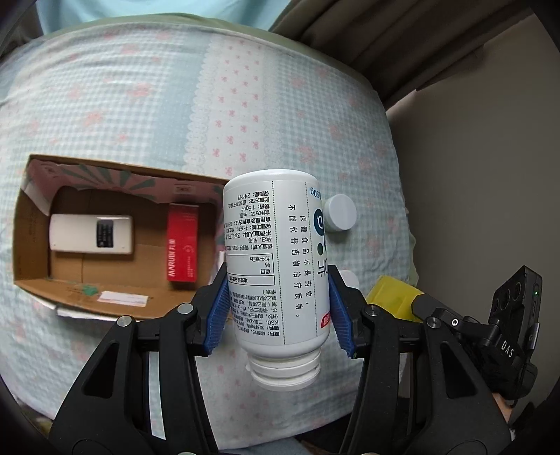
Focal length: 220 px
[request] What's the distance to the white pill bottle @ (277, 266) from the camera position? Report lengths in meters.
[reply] 0.083 meters
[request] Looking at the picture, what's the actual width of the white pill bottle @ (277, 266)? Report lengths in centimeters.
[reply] 4.5 centimeters
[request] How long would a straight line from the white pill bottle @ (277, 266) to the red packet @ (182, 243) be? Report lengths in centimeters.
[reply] 22.0 centimeters
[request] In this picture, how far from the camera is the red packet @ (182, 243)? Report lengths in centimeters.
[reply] 26.2 centimeters
